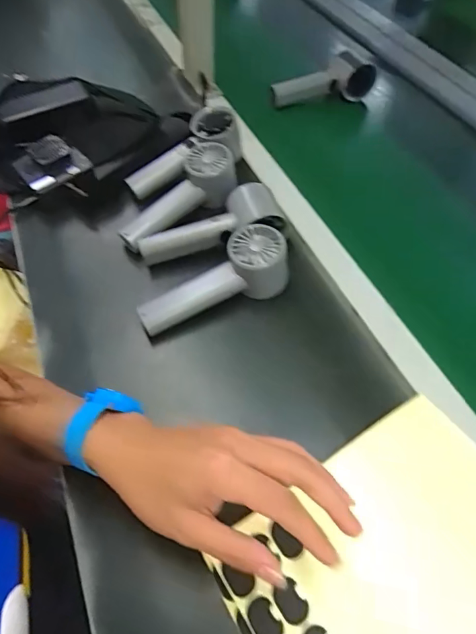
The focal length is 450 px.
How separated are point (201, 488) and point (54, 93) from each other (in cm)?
57.4

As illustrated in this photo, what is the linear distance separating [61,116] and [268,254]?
39.2cm

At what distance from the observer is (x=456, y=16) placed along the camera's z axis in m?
0.869

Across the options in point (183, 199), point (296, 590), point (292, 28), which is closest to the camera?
point (296, 590)

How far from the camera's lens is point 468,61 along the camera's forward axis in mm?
861

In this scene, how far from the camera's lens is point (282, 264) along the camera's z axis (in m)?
0.432

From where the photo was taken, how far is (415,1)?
0.938 meters

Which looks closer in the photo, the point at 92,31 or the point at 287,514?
the point at 287,514

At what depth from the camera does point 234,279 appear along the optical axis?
445mm

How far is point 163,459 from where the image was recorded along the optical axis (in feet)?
0.901

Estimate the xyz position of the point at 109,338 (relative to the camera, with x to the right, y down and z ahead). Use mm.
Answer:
(-128, 20, 444)

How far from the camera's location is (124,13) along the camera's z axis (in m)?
0.858

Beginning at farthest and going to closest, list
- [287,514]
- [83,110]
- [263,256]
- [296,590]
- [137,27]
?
[137,27] > [83,110] > [263,256] > [296,590] > [287,514]

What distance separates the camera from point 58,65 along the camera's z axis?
3.039 ft

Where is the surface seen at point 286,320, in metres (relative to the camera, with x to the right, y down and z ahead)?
(0.047, 0.003, 0.450)

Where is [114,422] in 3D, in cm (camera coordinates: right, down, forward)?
(-8.4, 7.1, 30.9)

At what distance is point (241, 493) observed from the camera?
0.255 meters

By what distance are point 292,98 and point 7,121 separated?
40.7 centimetres

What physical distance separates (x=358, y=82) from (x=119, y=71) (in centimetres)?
45.6

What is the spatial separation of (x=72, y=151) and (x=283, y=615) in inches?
20.52

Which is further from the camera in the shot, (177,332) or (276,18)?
(276,18)

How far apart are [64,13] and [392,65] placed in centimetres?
70.3

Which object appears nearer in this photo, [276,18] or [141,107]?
[141,107]
